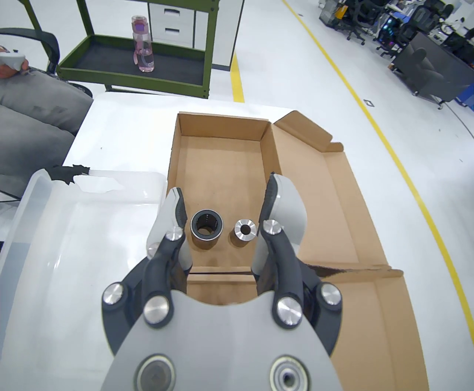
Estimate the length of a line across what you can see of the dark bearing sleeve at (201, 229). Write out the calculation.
Physical size ≈ 4.8 cm
Edge pixels: (190, 229), (222, 229)
Size in the image = 222 − 190 = 32 px
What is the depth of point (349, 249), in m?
0.37
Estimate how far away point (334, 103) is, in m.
1.75
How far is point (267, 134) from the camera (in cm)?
42.6
